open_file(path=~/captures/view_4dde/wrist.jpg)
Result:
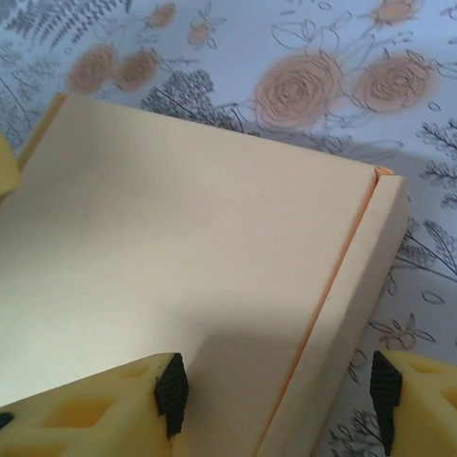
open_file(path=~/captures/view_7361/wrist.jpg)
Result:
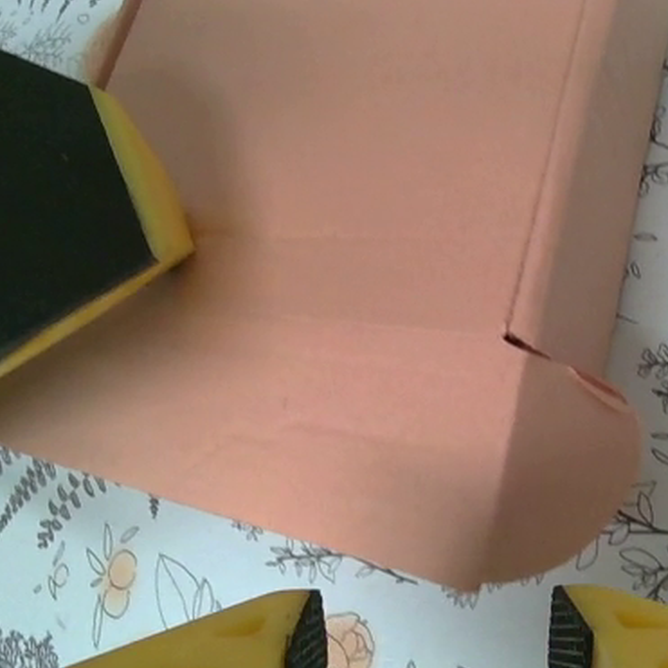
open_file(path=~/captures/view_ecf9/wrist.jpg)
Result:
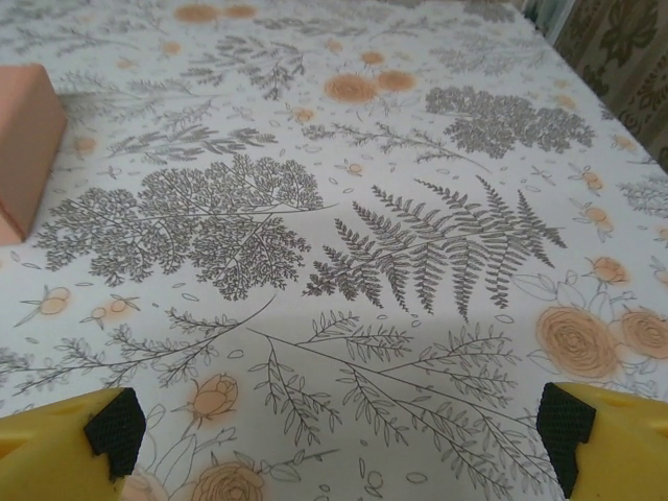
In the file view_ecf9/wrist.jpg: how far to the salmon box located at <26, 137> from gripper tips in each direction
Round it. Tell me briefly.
The move is 0.17 metres left, 0.03 metres up and 0.16 metres forward.
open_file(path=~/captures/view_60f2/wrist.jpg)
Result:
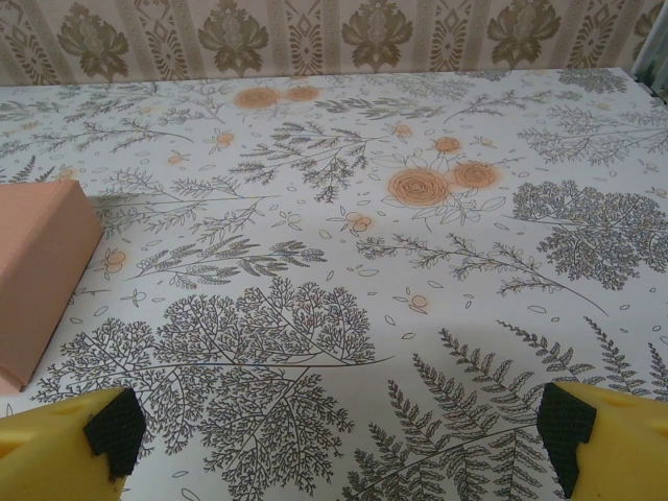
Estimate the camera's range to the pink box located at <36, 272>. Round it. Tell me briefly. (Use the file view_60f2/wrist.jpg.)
I'd say 0.19 metres.
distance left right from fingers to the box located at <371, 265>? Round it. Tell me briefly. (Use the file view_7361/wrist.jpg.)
I'd say 0.01 metres left.
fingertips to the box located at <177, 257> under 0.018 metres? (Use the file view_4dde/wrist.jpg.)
Nope.
